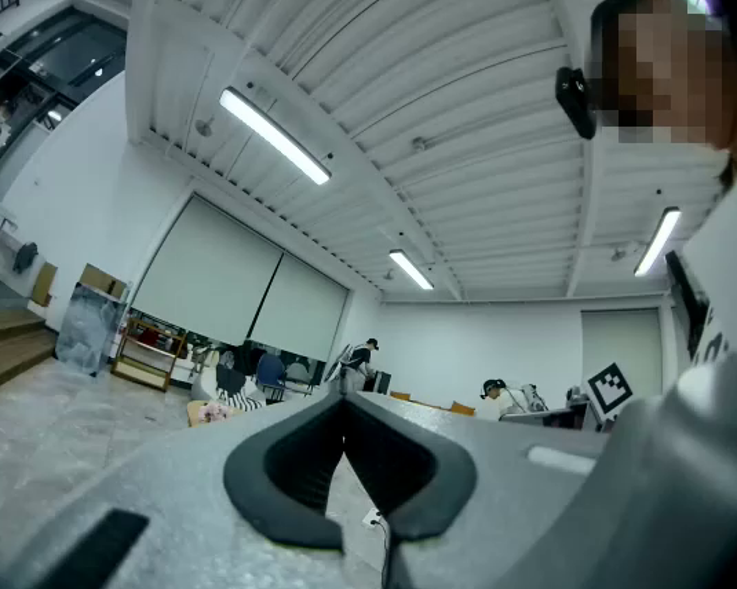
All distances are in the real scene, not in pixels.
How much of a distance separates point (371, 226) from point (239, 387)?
2.978m

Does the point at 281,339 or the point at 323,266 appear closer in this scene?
the point at 281,339

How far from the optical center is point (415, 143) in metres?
1.586

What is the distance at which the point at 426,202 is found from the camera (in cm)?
229.2

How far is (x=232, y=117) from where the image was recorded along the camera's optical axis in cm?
149.0

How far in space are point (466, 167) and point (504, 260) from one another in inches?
69.38

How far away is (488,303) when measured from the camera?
13.037 ft

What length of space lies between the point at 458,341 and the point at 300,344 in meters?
3.095

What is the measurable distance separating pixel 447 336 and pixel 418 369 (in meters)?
0.910

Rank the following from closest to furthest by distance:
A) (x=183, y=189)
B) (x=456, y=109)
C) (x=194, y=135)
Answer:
(x=456, y=109)
(x=194, y=135)
(x=183, y=189)

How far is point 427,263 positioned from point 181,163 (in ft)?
13.690

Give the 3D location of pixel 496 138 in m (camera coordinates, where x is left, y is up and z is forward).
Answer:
(-1.118, 1.295, 1.374)

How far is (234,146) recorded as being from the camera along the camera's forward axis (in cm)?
186.9

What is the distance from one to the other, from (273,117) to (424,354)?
4.594 m

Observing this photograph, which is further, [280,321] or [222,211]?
[280,321]

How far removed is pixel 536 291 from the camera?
129.16 inches

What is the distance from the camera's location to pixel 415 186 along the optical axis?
210.8cm

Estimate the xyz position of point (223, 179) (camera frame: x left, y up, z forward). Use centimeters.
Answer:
(212.1, 173.6, 239.6)

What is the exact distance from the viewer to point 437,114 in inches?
52.61

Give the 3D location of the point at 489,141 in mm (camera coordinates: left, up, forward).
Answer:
(-1073, 1291, 1419)

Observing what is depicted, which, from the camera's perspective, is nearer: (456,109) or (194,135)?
(456,109)

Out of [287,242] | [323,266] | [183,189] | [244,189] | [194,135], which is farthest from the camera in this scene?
[323,266]

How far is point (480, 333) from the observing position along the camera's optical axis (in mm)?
3835
